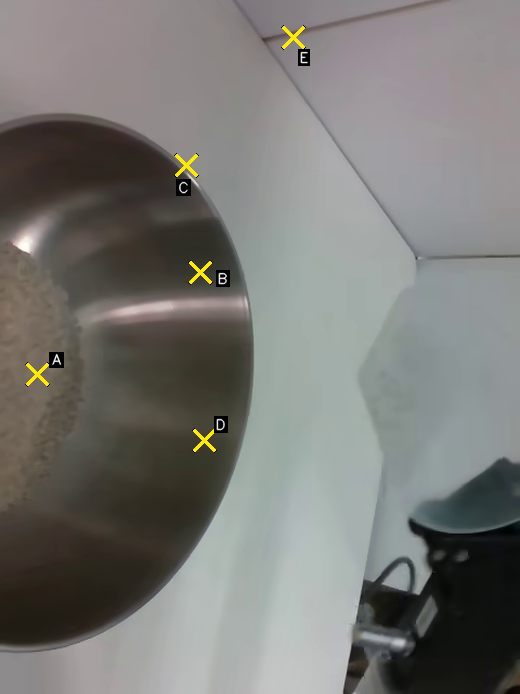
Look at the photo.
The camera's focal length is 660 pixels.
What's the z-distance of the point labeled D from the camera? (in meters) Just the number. 0.38
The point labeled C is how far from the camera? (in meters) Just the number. 0.46
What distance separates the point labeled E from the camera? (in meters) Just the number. 0.52
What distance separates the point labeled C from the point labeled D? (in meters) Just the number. 0.20
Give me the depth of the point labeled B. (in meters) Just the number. 0.37
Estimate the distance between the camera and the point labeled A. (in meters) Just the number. 0.36
